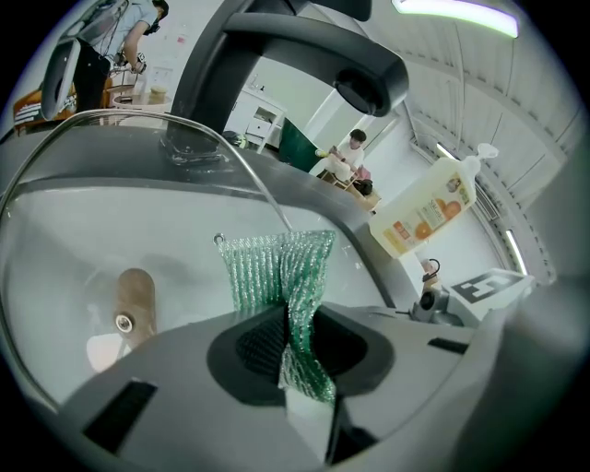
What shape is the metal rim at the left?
Curved, like an arc
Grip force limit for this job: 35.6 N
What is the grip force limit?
35.6 N
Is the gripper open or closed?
Closed on the green cloth
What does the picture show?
A wide-angle view of a gripper holding a shiny green scouring cloth over a grey basin, with a bottle to the right and people in the background.
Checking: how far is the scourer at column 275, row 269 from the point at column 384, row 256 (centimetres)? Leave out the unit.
23.2
